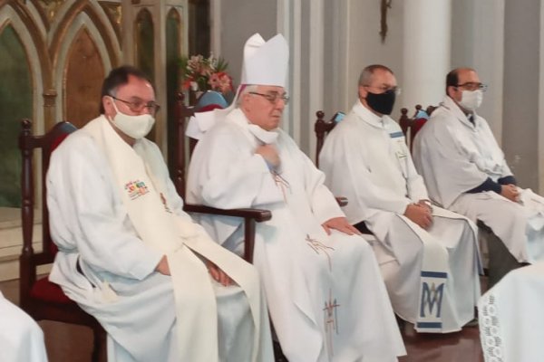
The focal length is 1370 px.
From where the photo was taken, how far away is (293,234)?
21.0 ft

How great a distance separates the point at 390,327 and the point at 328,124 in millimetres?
2161

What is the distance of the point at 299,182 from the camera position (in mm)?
6931

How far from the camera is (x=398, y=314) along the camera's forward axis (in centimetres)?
777

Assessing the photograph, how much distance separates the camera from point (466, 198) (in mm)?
8681

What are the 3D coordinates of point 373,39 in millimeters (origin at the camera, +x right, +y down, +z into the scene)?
(903, -1267, 12203)

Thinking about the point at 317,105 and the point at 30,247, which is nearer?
the point at 30,247

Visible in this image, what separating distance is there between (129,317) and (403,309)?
2.80 metres

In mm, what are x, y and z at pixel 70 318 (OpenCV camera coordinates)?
(-814, 554, 5510)

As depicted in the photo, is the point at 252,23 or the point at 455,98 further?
the point at 252,23

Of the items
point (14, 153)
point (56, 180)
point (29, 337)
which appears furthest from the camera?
point (14, 153)

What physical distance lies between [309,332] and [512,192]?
3018 mm

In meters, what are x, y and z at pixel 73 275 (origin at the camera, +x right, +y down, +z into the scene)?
(-0.79, 0.38, 5.47)

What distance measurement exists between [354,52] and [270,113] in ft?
17.9

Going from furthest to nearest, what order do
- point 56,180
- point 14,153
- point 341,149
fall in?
1. point 14,153
2. point 341,149
3. point 56,180

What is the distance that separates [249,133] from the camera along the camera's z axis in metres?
6.76

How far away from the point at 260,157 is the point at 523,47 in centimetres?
526

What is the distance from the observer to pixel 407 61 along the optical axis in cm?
1087

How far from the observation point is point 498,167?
30.0ft

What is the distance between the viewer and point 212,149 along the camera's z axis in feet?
21.4

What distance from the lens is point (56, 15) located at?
9.82m

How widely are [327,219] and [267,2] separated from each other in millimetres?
4115

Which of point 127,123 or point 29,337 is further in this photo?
point 127,123
